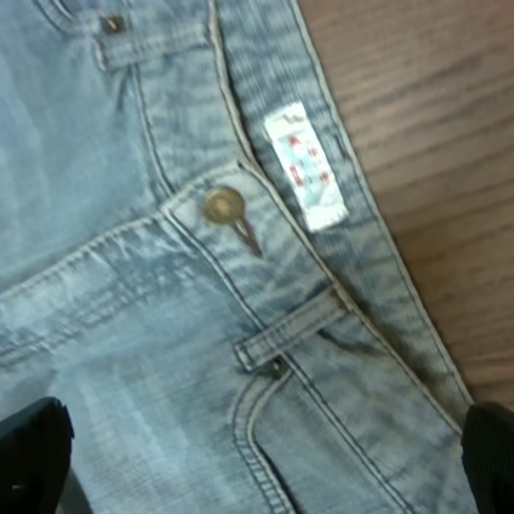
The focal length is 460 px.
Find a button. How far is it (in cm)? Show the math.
Location: (223, 204)
Opposite edges: (204, 204), (244, 204)
Span in the image = 244 - 204 = 40 px
True span ≈ 1.8 cm
Depth = focal length · true span / span in the image = 460 · 1.8 / 40 = 20.7 cm
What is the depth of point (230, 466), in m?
0.223
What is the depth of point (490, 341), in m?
0.189
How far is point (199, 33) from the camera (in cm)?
20.0
